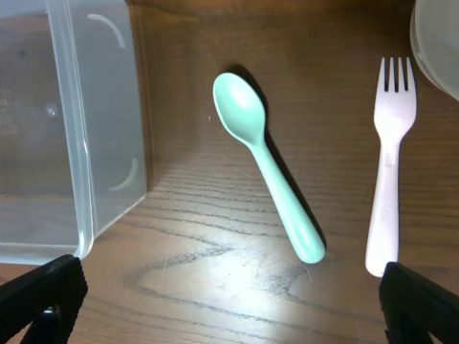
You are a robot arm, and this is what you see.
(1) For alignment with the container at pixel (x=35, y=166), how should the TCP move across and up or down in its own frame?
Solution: Shift 181 mm left and 45 mm down.
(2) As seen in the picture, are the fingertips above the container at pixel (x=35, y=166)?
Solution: No.
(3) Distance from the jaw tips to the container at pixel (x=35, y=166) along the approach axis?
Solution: 191 mm ahead.
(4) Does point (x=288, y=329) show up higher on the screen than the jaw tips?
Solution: No.
